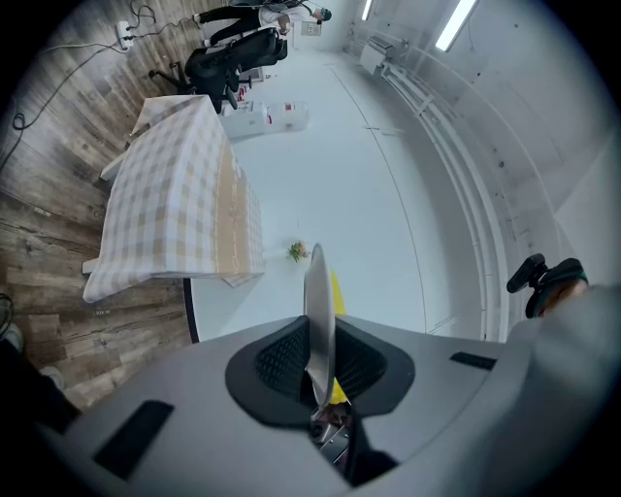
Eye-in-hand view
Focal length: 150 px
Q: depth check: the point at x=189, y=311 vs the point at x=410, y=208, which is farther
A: point at x=410, y=208
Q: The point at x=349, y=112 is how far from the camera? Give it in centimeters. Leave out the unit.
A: 159
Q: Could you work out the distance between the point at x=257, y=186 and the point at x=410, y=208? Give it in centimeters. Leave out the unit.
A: 152
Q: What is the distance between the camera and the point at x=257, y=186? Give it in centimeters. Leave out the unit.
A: 124
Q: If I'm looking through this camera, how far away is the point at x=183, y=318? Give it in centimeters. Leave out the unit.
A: 89
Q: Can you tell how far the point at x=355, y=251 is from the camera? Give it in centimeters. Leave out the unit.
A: 117
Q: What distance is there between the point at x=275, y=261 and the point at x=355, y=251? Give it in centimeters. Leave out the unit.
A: 65
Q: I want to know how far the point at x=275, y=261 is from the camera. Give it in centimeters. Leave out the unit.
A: 110
